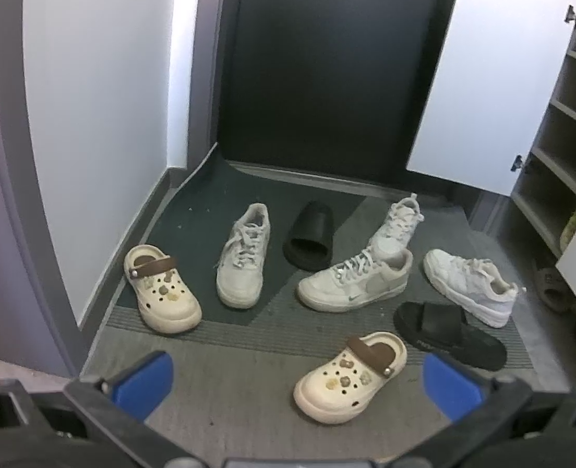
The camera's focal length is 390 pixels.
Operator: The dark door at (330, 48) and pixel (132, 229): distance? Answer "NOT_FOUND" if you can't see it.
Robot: The real-world distance between the dark door at (330, 48) and pixel (132, 229) is approximately 80.1 cm.
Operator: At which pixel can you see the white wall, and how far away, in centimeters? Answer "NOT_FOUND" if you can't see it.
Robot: (95, 74), 56.1 cm
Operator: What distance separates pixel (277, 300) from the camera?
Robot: In this image, the depth of pixel (277, 300) is roughly 84.5 cm.
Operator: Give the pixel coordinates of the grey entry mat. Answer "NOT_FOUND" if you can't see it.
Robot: (226, 403)
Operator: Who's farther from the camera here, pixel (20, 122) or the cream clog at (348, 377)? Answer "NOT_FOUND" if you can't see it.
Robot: Comparing the cream clog at (348, 377) and pixel (20, 122), the more distant object is the cream clog at (348, 377).
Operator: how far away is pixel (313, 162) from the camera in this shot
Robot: In camera coordinates, pixel (313, 162) has a depth of 134.8 cm.
